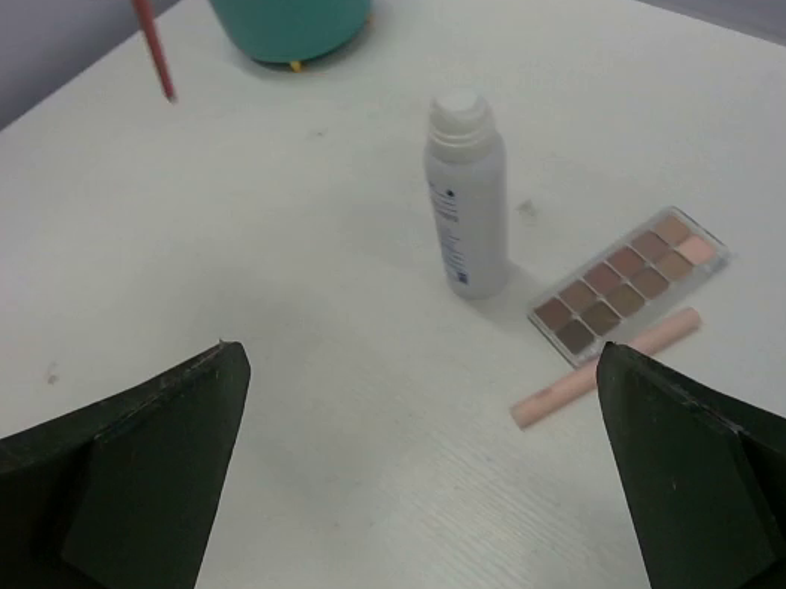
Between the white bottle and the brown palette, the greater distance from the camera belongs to the brown palette.
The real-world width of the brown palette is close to 5.6 cm.
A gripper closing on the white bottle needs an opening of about 4.0 cm.
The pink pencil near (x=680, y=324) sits 35.5 cm from the camera.
